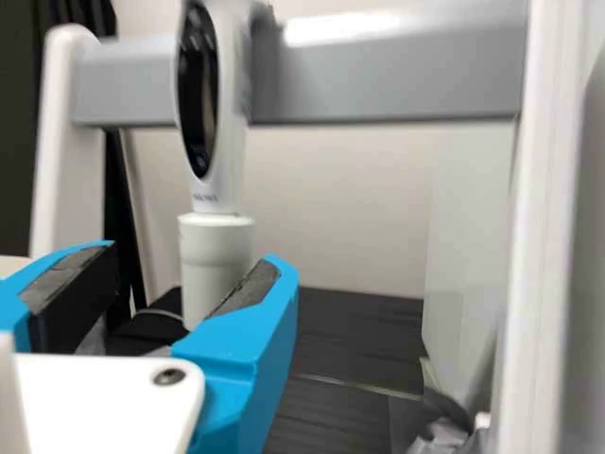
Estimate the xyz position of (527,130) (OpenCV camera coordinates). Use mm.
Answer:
(86, -37, 160)

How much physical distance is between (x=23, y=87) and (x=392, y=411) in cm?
100.3

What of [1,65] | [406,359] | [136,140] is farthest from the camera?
[136,140]

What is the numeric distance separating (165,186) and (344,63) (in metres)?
0.962

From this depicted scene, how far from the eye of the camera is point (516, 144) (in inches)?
6.63

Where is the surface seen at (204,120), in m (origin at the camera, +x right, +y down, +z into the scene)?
(-0.042, -0.046, 0.178)

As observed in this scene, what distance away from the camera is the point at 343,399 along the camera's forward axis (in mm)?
485

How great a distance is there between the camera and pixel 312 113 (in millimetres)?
197

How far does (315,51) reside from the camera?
7.61 inches

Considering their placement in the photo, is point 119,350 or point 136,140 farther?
point 136,140

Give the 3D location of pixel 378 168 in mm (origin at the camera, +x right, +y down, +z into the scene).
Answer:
(160, -124, 862)

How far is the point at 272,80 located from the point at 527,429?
0.603 ft

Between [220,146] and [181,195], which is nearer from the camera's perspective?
[220,146]

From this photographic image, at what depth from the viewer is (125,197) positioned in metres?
1.113

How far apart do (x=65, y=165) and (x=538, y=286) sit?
261 millimetres

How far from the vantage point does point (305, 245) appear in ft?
3.165

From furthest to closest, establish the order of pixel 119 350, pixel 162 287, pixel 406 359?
pixel 162 287 > pixel 119 350 > pixel 406 359

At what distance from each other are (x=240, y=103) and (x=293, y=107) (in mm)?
26

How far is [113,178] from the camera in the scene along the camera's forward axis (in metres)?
1.079

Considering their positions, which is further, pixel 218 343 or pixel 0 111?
pixel 0 111

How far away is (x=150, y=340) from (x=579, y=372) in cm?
60.7

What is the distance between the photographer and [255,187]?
0.987 m

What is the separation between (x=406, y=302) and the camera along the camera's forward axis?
72.0 centimetres
